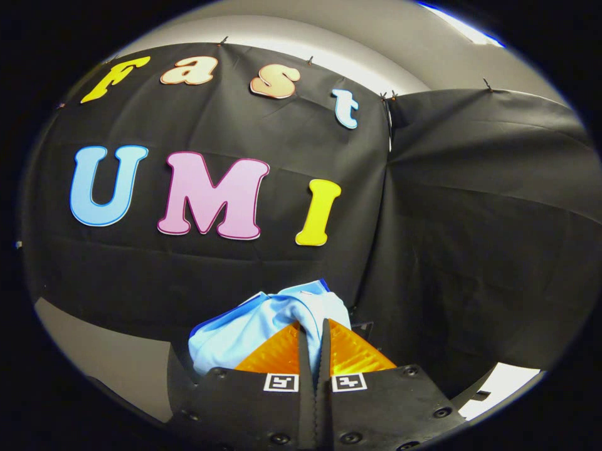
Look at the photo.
how far apart the point at x=458, y=276 and the black cloth wall located at x=224, y=269
(in mm) Format: JSON

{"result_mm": 882}

i need the depth for the black cloth wall located at x=224, y=269
(in mm) Format: JSON

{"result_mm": 673}

Checking: how far is the point at x=246, y=172 from the point at x=268, y=108? (in mm) Format: JSON

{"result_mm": 313}

Does the point at x=246, y=172 sit beyond the 2000 mm mark from the camera? Format: JSON

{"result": false}

What's the distance from my viewpoint to the point at x=203, y=196? (in mm) Format: JSON

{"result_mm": 621}

What's the camera depth reading for the point at x=451, y=193? (in mm) Format: JSON

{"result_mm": 669}

What's the z-distance of the point at x=298, y=166 from the camera? (in mm) Format: JSON

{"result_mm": 760}

